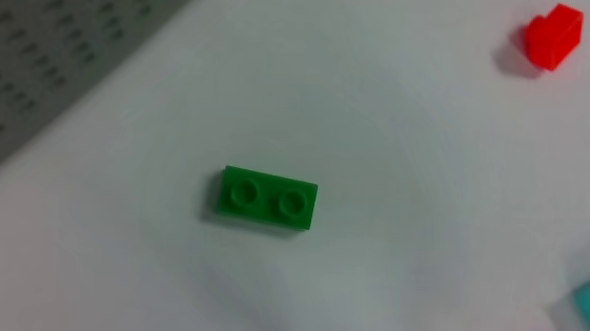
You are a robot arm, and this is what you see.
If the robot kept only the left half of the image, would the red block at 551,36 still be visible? no
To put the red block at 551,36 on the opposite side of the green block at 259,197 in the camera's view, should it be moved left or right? left
